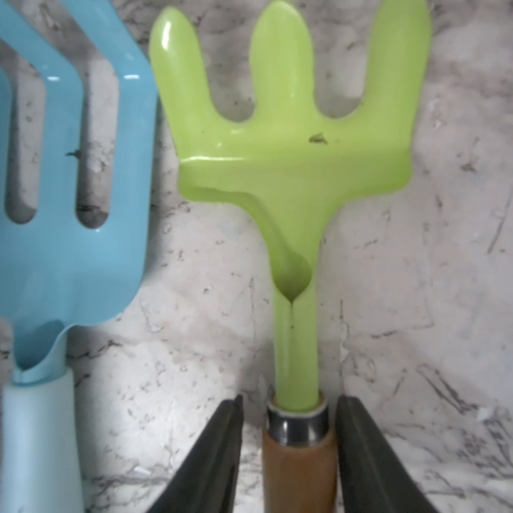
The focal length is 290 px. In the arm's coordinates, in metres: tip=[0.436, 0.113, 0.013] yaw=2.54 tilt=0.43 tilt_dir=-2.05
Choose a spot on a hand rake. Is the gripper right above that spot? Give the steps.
Hand rake: pixel (291, 164)
Where the gripper would land: (283, 418)
Offset right in the picture ≈ 0.002 m
Offset up in the picture ≈ 0.077 m
Picture right, in the arm's axes = (cos(yaw), sin(yaw)) = (cos(2.54), sin(2.54)) = (-0.824, 0.566)
Picture up, in the arm's axes = (-sin(yaw), cos(yaw)) = (-0.566, -0.824)
Move = offset right * picture right + offset up * picture up = 0.002 * (-0.824, 0.566) + 0.077 * (-0.566, -0.824) = (-0.045, -0.062) m
Target = tip + move = (0.436, 0.113) + (-0.045, -0.062) = (0.391, 0.051) m
Length of the move = sqrt((-0.045)^2 + (-0.062)^2) = 0.077 m
Lined up (within 0.02 m)? 0.077 >= 0.02, so no
